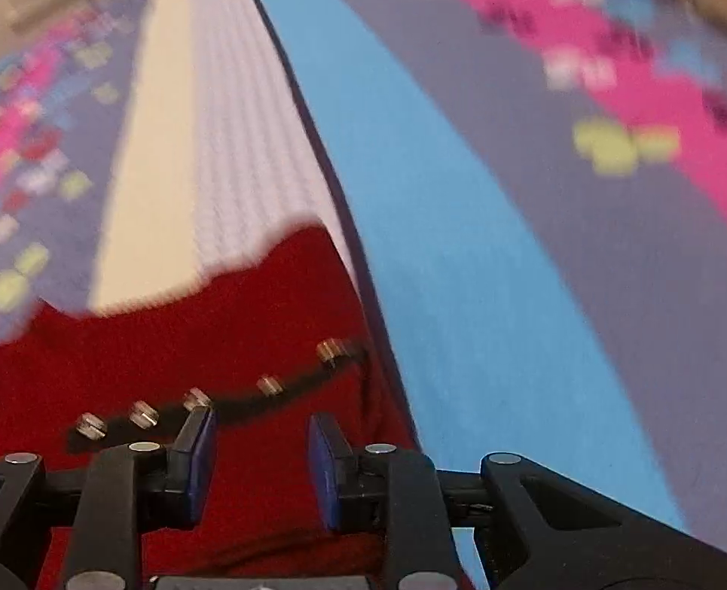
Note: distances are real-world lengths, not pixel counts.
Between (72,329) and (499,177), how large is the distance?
307mm

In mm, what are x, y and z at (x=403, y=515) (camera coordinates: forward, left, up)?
(74, -6, -30)

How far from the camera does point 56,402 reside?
12.24 inches

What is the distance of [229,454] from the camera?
0.743ft

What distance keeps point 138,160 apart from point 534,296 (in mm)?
414

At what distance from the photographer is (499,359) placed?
27.6 centimetres

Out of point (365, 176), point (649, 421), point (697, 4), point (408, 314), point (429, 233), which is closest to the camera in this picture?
point (649, 421)

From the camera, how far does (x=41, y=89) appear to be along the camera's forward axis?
83.9 cm

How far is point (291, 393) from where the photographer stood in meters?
0.235

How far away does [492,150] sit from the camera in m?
0.387

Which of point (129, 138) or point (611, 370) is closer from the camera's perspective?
point (611, 370)

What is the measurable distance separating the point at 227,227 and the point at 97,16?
3.292 feet

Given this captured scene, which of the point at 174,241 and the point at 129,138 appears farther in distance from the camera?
the point at 129,138

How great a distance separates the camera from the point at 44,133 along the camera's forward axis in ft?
2.210

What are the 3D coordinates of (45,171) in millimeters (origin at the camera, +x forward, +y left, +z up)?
(588, 376, 151)

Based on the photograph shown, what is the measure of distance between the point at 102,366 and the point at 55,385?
0.040 metres

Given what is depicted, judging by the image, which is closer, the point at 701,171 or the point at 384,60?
the point at 701,171

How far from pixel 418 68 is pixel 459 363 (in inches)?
12.69

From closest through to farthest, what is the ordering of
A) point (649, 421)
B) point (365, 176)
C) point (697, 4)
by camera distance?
point (649, 421) → point (365, 176) → point (697, 4)

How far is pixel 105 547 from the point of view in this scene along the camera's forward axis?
5.9cm

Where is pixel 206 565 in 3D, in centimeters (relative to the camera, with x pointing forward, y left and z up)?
(19.7, 5.8, -10.7)

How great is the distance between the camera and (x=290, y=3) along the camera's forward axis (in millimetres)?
716

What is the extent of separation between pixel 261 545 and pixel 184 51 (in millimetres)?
697
